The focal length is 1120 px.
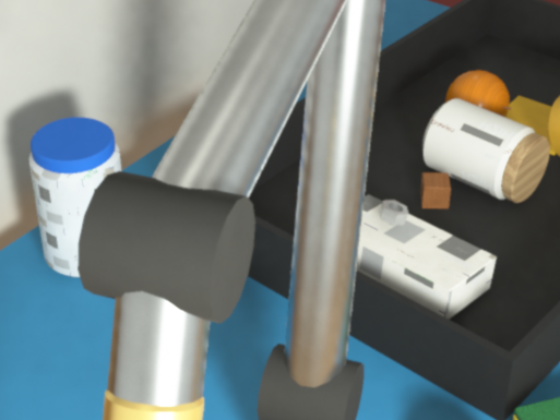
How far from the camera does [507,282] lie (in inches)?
44.20

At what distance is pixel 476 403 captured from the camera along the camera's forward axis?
0.989 meters

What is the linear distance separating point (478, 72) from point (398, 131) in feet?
0.387

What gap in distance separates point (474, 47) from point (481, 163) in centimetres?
36.0

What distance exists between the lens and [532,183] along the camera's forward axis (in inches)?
48.02

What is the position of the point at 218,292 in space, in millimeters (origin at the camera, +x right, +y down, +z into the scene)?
(-28, 37, 506)

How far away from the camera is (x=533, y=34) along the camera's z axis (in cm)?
148.6

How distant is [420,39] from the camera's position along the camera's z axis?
1.401 meters

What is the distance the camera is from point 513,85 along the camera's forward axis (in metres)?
1.426

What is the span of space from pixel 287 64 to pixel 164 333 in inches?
6.16

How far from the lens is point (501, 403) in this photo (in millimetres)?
966

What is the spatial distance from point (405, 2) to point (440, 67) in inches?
7.66

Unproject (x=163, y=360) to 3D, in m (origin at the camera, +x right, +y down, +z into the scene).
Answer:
(-0.053, 0.068, 0.511)

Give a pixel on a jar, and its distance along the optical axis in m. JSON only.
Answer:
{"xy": [69, 182], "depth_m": 1.055}

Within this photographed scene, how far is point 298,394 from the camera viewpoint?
808 millimetres

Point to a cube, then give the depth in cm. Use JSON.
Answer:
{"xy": [435, 190], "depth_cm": 120.4}

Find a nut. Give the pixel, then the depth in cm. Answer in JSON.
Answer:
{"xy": [393, 213], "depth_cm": 111.7}
